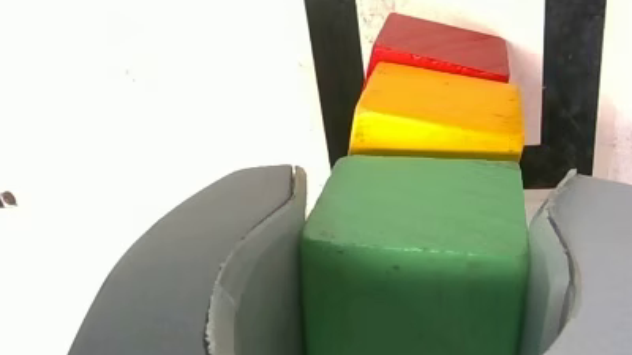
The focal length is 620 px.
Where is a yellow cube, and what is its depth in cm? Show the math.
Position in the image: (413, 112)
Opposite edges: (357, 108), (522, 115)
Apparent size = √((522 − 357)² + (115 − 108)²) = 165 px
True size ≈ 4.1 cm
Distance from the camera = focal length × true size ÷ apparent size = 620 × 4.1 ÷ 165 = 15.4 cm
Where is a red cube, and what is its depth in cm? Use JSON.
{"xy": [413, 41], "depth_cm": 18.8}
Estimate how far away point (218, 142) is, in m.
0.255
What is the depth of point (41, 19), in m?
0.245
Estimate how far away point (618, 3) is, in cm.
19.3
